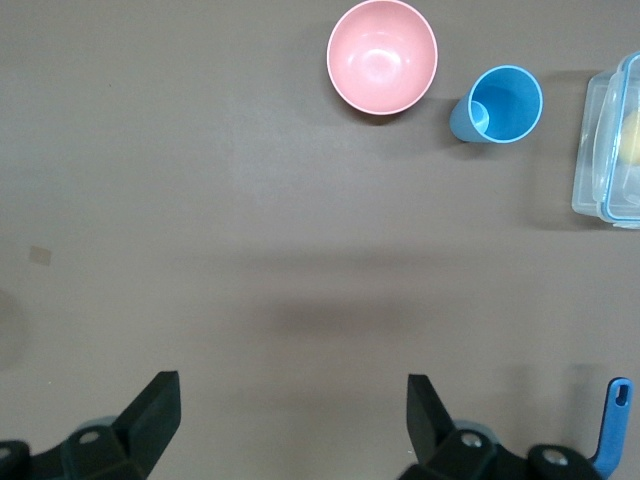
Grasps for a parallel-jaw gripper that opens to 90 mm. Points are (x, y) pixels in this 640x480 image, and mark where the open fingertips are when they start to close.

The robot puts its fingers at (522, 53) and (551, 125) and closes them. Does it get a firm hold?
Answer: No

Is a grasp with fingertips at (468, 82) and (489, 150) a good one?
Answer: Yes

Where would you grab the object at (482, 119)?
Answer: [[459, 88], [484, 150]]

